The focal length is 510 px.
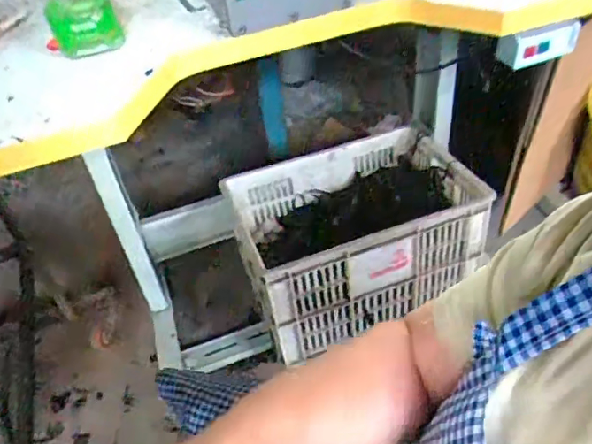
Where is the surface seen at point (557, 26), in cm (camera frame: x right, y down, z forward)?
(39.5, -29.4, 76.8)

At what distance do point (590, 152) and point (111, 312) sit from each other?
137.9 cm

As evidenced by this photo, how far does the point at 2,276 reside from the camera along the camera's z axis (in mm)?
1120

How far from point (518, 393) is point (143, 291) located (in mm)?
1115

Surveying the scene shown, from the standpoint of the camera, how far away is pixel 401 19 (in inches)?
31.32

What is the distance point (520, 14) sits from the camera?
2.403 ft

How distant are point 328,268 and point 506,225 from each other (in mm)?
585

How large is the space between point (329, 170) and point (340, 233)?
8.80 inches

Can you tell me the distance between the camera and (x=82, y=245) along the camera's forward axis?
1.194m

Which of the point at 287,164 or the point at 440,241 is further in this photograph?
the point at 287,164

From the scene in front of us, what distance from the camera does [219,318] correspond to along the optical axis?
1.456m

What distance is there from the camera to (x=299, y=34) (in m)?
0.778

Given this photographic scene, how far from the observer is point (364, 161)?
1301 mm

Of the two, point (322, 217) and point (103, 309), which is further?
point (322, 217)

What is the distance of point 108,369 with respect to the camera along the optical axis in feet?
4.113

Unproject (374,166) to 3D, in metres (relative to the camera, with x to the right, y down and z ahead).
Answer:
(0.206, -0.145, 1.333)

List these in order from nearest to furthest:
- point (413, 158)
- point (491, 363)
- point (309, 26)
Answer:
point (491, 363)
point (309, 26)
point (413, 158)

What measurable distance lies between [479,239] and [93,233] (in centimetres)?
88.1

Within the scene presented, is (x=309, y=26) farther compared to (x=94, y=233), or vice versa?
(x=94, y=233)

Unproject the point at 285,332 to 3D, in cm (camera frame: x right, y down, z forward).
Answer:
(-2.2, 23.4, 108.2)

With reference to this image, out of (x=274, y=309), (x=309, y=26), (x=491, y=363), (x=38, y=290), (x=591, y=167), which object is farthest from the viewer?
(x=591, y=167)

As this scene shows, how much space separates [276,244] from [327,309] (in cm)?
36.6

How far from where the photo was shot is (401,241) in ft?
3.381
